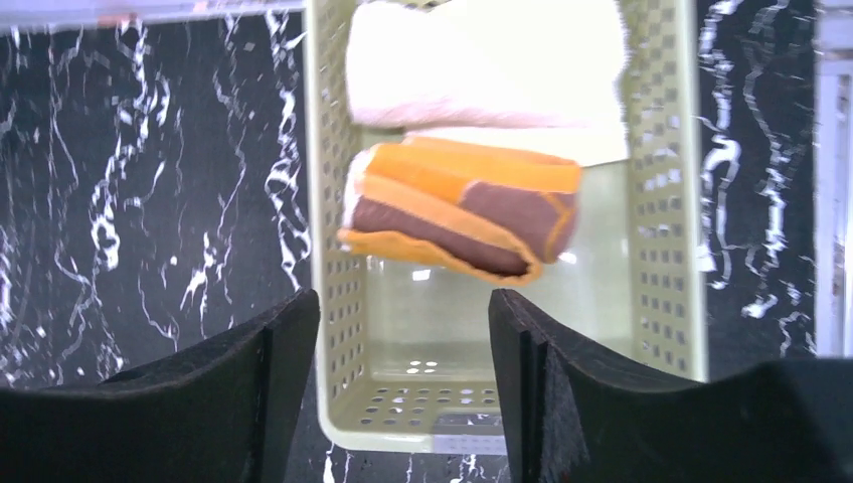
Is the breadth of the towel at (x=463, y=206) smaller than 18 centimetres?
yep
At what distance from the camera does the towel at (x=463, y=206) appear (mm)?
245 millimetres
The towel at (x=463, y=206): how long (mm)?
136 millimetres
